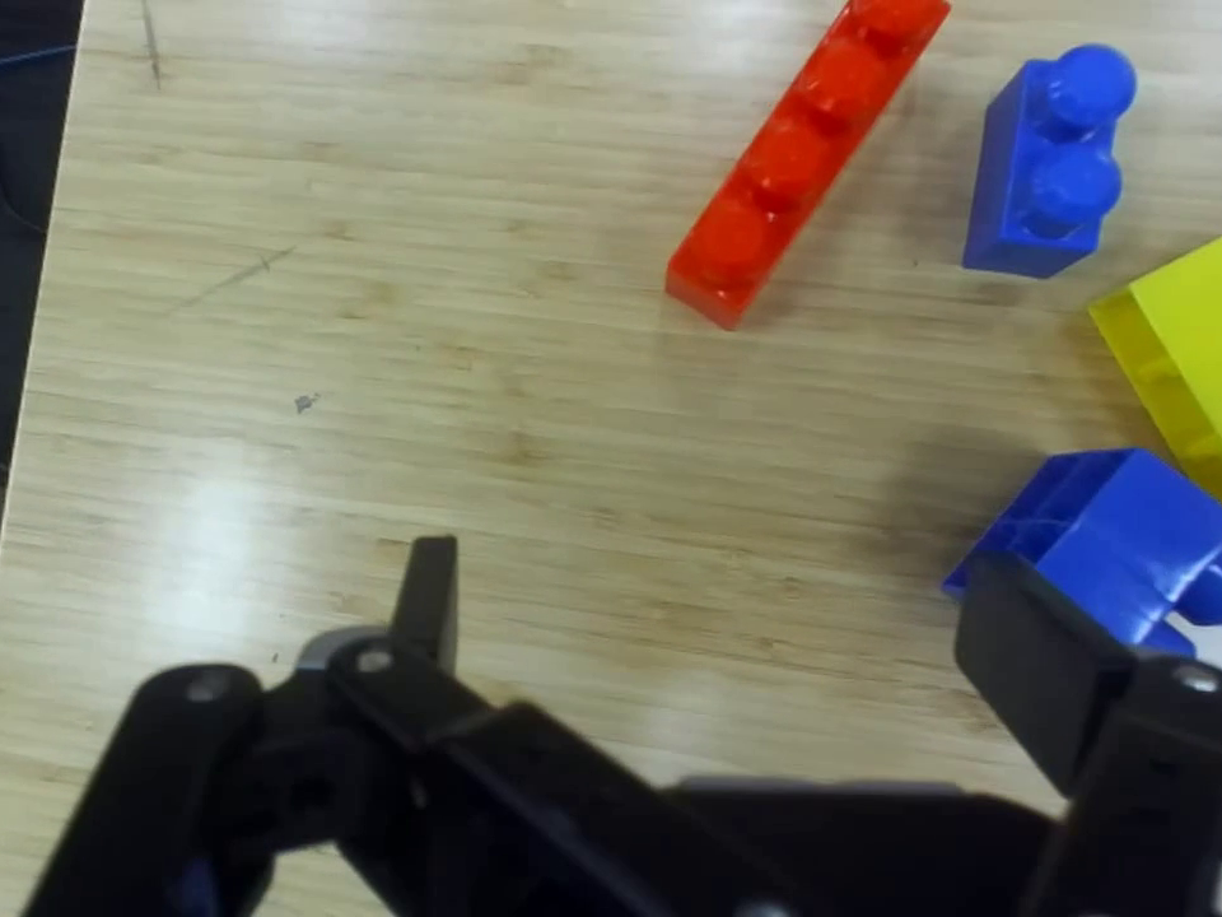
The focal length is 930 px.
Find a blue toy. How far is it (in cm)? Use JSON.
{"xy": [1020, 177], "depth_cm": 30.8}
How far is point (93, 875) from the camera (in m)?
0.080
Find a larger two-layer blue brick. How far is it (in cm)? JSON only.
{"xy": [1134, 534], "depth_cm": 27.7}
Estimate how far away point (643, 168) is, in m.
0.362
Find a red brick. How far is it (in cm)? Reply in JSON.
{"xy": [789, 167], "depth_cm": 30.7}
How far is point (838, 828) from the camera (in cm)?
9.0
